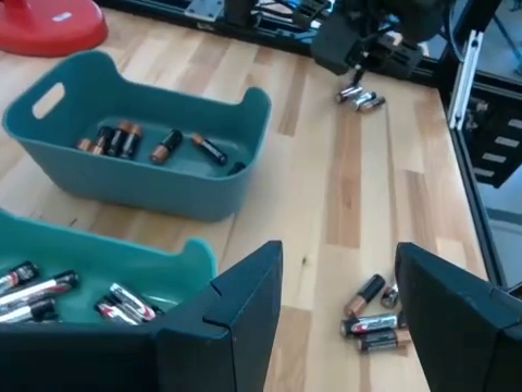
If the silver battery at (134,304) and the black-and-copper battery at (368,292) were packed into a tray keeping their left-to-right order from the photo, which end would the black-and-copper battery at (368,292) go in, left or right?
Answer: right
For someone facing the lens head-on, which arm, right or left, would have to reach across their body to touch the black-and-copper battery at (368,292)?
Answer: right
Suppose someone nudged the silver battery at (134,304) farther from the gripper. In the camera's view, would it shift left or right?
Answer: left
